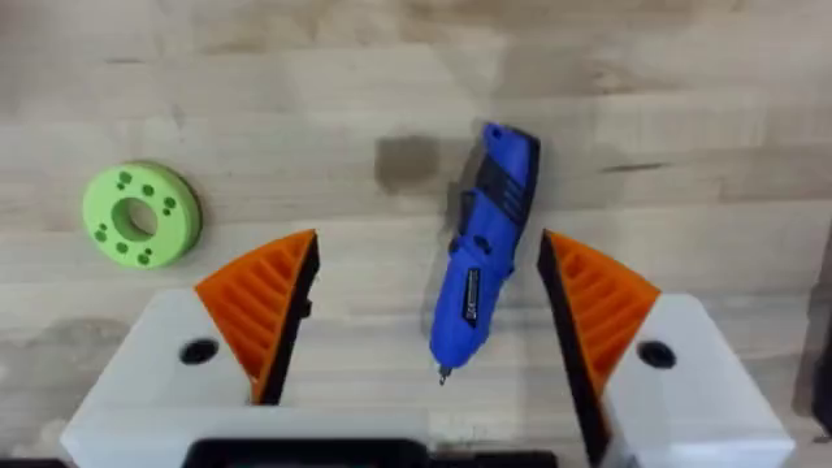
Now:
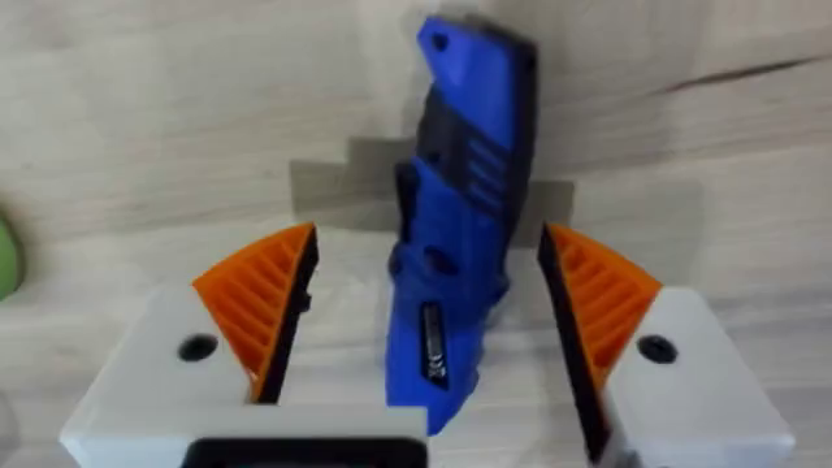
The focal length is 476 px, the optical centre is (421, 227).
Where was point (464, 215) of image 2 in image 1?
[498, 220]
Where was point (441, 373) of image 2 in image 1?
[473, 316]
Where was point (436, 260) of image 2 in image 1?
[479, 244]
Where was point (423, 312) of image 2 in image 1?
[468, 274]
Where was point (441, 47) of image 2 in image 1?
[496, 136]
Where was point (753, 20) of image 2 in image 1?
[642, 141]
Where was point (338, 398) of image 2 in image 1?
[390, 351]
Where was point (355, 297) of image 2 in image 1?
[417, 276]
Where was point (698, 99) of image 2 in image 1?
[618, 177]
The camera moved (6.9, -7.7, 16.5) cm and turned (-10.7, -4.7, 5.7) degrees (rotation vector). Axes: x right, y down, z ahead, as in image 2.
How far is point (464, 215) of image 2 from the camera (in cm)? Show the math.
In image 1: (498, 220)
Lens distortion: small
Corrected for the turn = (498, 220) rotated by (10.7, 4.7, -5.7) degrees = (535, 119)
Shift in y = 119 - 215 = -96 px
Pixels from centre = 119 - 227 = -108 px
Depth = (focal length * move down - pixels from centre * move ahead) / shift = (476 * (-7.7) - (-108) * 16.5) / (-96) = (-3665.2 - (-1782)) / (-96) = -1883.2 / (-96) = 19.6 cm
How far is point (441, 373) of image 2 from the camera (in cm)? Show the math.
In image 1: (473, 316)
Lens distortion: small
Corrected for the turn = (473, 316) rotated by (10.7, 4.7, -5.7) degrees = (516, 219)
Shift in y = 219 - 373 = -154 px
Pixels from centre = 219 - 227 = -8 px
Depth = (focal length * move down - pixels from centre * move ahead) / shift = (476 * (-7.7) - (-8) * 16.5) / (-154) = (-3665.2 - (-132)) / (-154) = -3533.2 / (-154) = 22.9 cm
